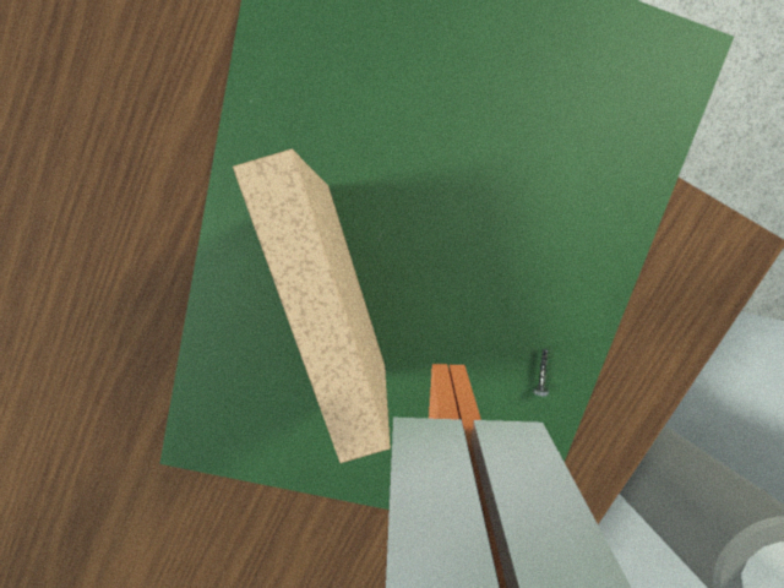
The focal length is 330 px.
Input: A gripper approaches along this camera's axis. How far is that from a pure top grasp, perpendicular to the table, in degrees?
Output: 11 degrees
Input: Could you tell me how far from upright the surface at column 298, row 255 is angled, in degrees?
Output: 90 degrees
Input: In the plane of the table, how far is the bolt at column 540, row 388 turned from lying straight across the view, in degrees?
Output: 89 degrees
